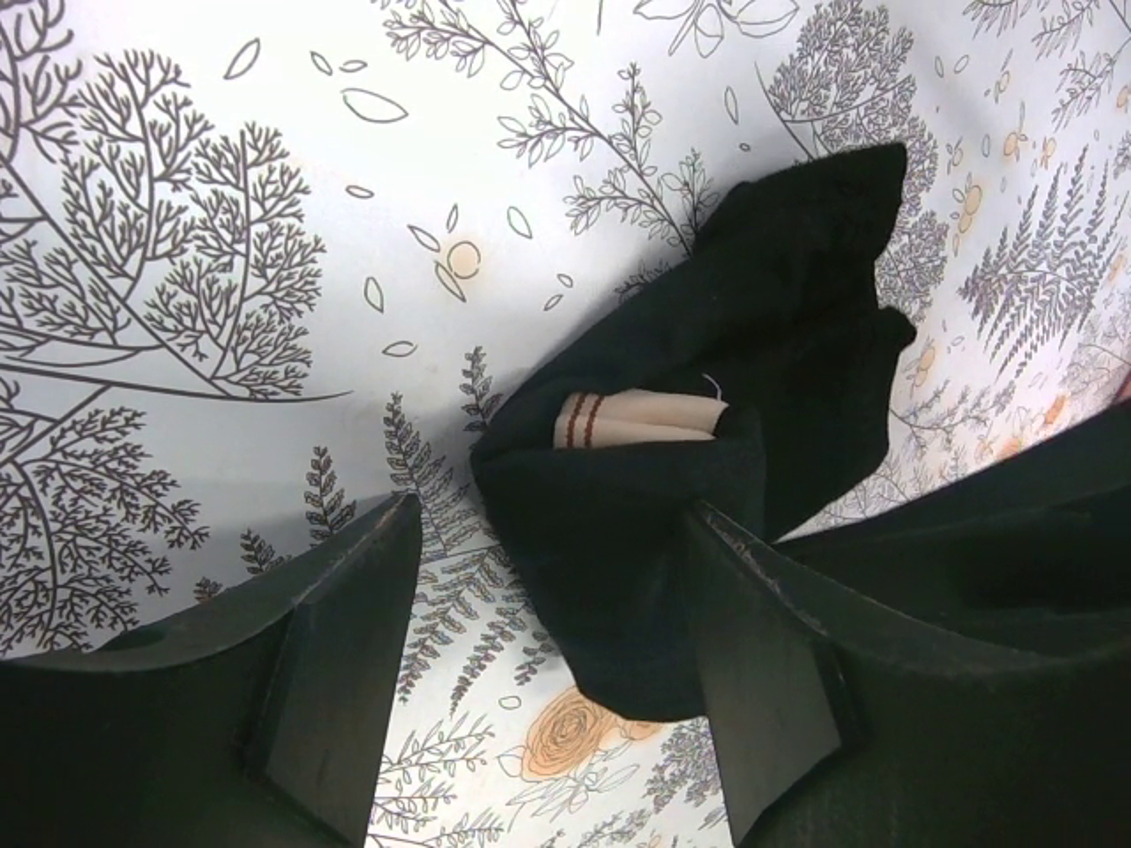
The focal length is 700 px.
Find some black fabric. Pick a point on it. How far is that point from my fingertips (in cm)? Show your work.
Where the fingertips would meet: pixel (545, 514), depth ≈ 14.9 cm
Black fabric: pixel (771, 313), depth ≈ 17.5 cm
Forward = object depth - fingertip depth = 17.5 - 14.9 = 2.6 cm
Right of the fingertips ≈ 5.7 cm
Down from the fingertips ≈ -4.8 cm
Distance = sqrt(forward^2 + right^2 + down^2) = sqrt(2.6^2 + 5.7^2 + (-4.8)^2) = 7.9 cm
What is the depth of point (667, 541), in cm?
15.3
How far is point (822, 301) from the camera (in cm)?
19.0
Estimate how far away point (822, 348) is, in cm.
19.1
